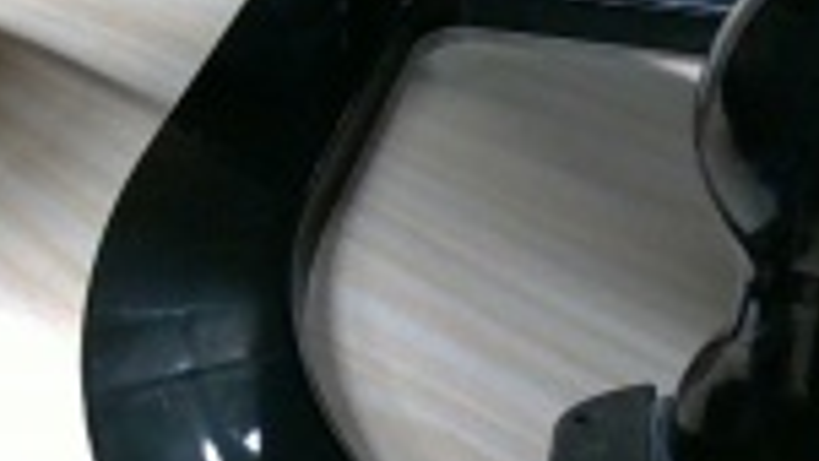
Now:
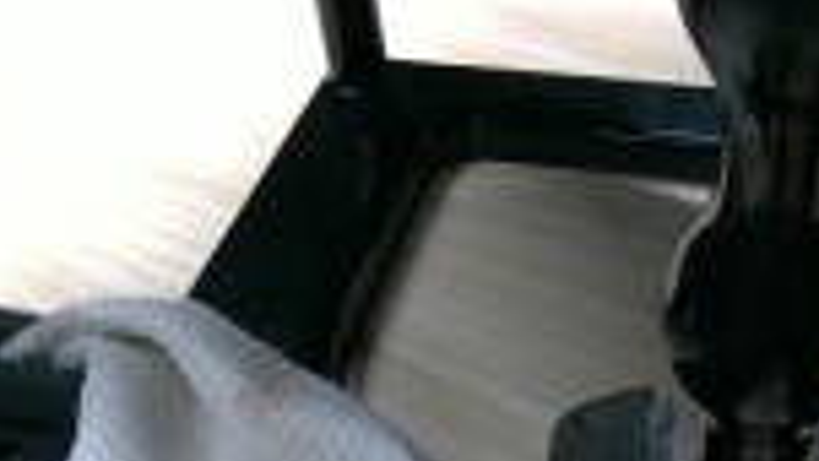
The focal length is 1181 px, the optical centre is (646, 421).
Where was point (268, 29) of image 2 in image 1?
out of view
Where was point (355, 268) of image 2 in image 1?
[321, 134]
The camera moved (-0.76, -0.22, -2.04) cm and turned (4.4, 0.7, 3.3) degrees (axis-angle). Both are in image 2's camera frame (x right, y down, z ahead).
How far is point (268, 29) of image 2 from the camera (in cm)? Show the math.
Same point in image 1: out of view, so can't triangulate
Estimated depth ≈ 38.1 cm
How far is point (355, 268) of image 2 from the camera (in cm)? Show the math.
Same point in image 1: (321, 134)
Lens distortion: small
With the camera's turn undone = (321, 134) rotated by (-4.4, -0.7, -3.3) degrees = (297, 247)
Shift in x = 297 - 355 = -58 px
Pixels from centre = 297 - 646 = -349 px
Depth = (focal length × move right - pixels from centre × move ahead) / shift = (1181 × (-0.76) - (-349) × (-2.04)) / (-58) = (-897.56 - 711.96) / (-58) = -1609.52 / (-58) = 27.8 cm
